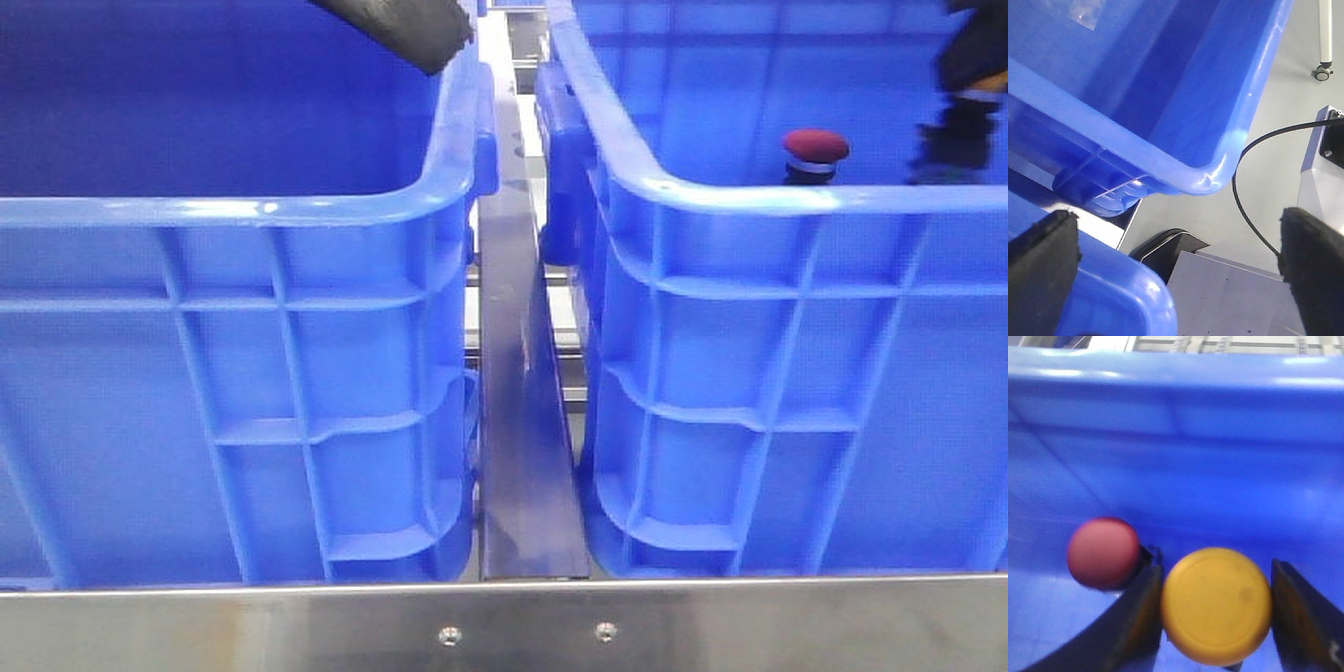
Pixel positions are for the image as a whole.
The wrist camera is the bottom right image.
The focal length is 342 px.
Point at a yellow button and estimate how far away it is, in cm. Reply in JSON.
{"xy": [1216, 605], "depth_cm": 10.8}
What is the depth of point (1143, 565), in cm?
20.1
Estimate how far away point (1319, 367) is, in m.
0.12
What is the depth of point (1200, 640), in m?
0.10
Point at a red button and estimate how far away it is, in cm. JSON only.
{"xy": [1102, 552], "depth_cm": 17.9}
